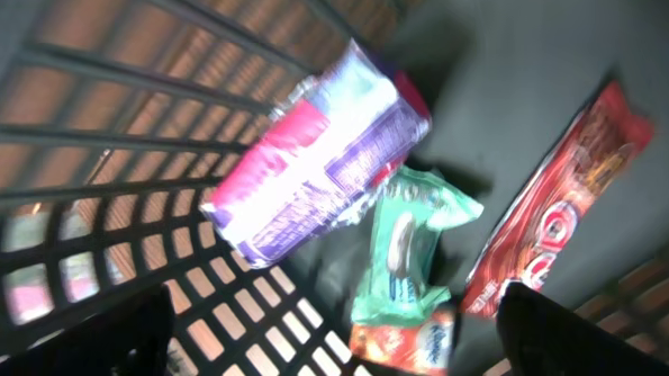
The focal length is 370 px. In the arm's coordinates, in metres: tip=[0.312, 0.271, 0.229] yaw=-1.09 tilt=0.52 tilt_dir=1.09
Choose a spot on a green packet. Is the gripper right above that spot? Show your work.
Green packet: at (424, 207)
Going straight down, the gripper lands at: (406, 214)
Gap right in the image ≈ 0.013 m
Gap up in the image ≈ 0.005 m
Image right, in the arm's axes = (cos(yaw), sin(yaw)) = (cos(-1.09), sin(-1.09)) = (0.462, -0.887)
Image up, in the arm's axes = (-sin(yaw), cos(yaw)) = (0.887, 0.462)
Move = gap right × image right + gap up × image up = 0.013 × (0.462, -0.887) + 0.005 × (0.887, 0.462) = (0.010, -0.009) m
Goal = tip + move = (0.312, 0.271) + (0.010, -0.009) = (0.322, 0.262) m
Length of the move = √(0.010² + (-0.009)²) = 0.013 m
Lined up (within 0.02 m)? 0.013 < 0.02, so yes
